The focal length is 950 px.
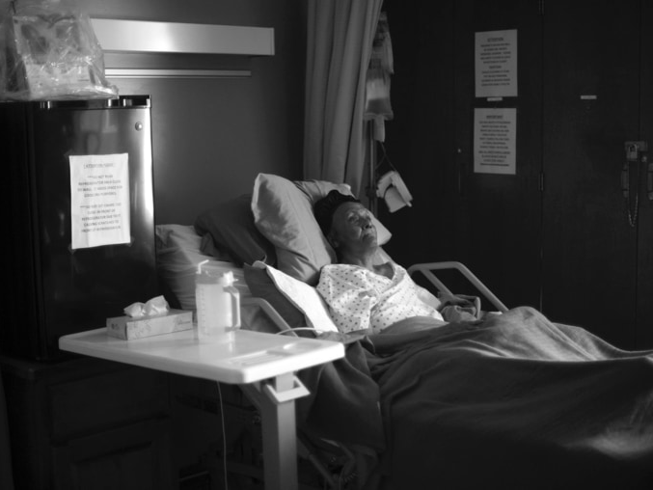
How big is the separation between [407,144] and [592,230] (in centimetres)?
104

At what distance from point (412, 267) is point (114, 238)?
1372mm

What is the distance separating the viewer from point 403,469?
254 centimetres

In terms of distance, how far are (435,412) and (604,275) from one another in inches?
64.2

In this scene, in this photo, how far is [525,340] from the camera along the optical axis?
2.70 metres

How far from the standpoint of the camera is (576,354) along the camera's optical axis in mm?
2726

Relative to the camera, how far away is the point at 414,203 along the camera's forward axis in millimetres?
4524

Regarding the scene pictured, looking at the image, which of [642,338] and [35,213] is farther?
[642,338]

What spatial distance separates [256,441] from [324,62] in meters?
1.67

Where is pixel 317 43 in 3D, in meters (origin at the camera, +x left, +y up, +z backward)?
(0.04, 0.85, -3.98)

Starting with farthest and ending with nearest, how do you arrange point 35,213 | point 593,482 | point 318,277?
1. point 318,277
2. point 35,213
3. point 593,482

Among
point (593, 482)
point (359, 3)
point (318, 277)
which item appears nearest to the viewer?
point (593, 482)

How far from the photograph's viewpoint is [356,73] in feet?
12.9

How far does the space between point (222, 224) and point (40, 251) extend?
0.80 meters

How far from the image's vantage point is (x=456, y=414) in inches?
96.6

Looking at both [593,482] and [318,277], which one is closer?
[593,482]

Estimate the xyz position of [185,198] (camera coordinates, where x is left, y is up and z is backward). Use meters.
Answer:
(0.55, 0.18, -3.69)

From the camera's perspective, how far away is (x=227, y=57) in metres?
3.79

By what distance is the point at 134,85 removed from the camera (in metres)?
3.46

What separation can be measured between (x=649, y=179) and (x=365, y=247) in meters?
1.17

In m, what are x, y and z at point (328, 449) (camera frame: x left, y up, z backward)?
(-0.01, -0.60, -2.78)

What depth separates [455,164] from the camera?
4.35m
